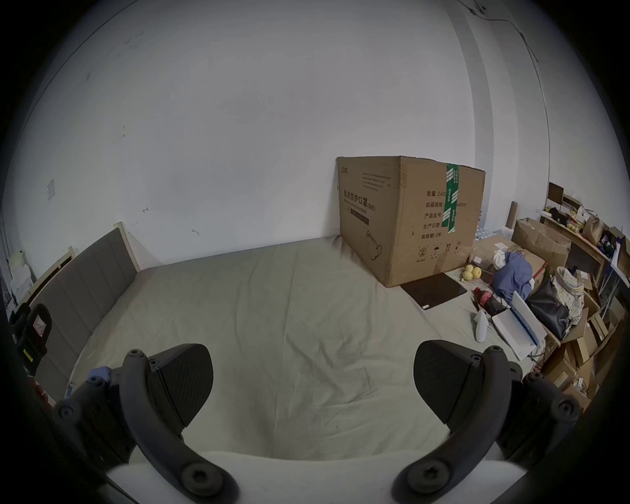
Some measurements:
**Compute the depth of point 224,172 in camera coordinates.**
35.4 inches

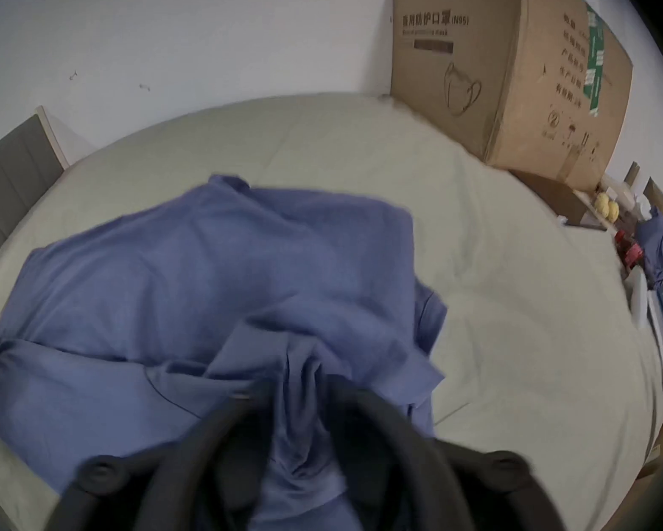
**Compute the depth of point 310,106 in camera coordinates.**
22.1 inches

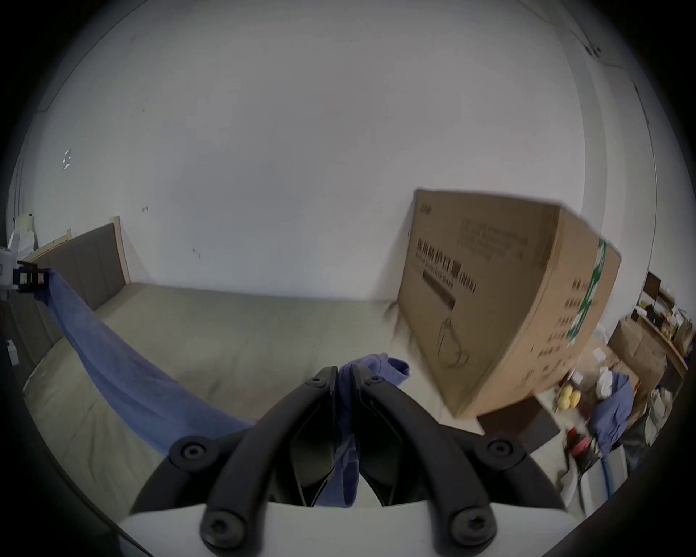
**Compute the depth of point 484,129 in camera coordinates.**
24.6 inches

